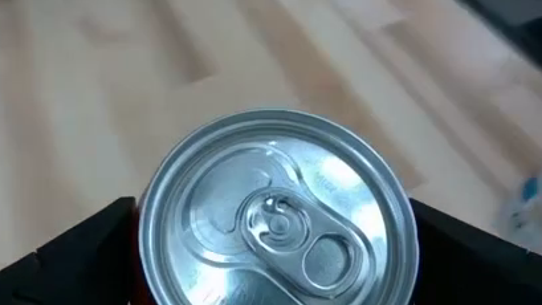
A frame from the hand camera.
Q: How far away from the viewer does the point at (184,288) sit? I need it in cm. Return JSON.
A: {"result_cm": 8.1}
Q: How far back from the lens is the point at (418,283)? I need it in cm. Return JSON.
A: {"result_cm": 9.4}
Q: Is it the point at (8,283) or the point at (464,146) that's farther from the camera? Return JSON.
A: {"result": "point at (464,146)"}
